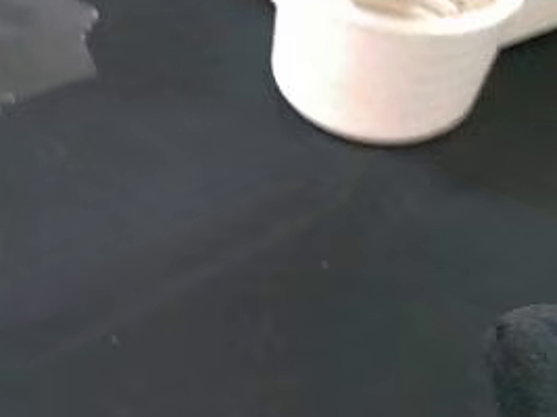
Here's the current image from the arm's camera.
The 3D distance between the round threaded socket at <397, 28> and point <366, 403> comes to 0.095 m.
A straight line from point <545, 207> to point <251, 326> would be 0.094 m long.
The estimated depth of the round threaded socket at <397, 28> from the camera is 0.221 m.
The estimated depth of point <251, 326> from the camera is 0.217 m.
